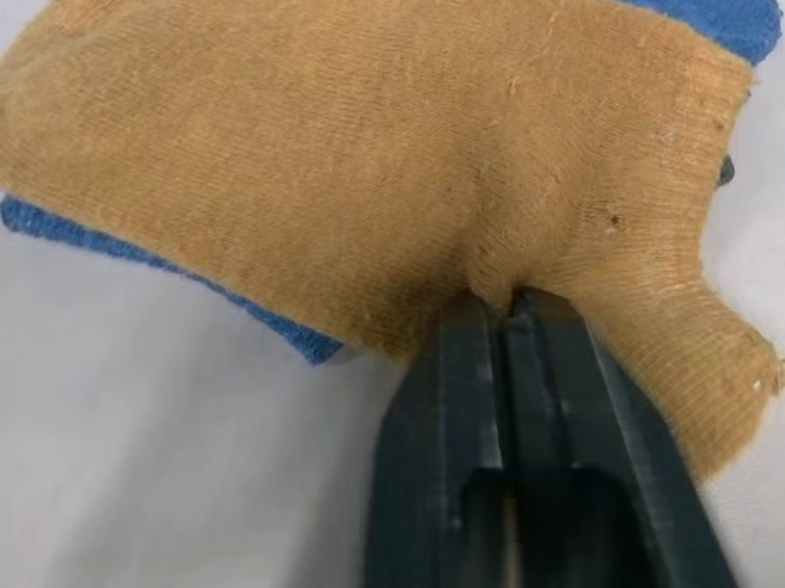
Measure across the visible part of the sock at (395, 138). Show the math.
Physical size ≈ 13.8 cm
Endpoints: (46, 7), (698, 252)
Size in the image = √((698 − 46)² + (252 − 7)²) = 697 px
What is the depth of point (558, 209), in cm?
9.7
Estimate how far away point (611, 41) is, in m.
0.11
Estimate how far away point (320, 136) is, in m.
0.10
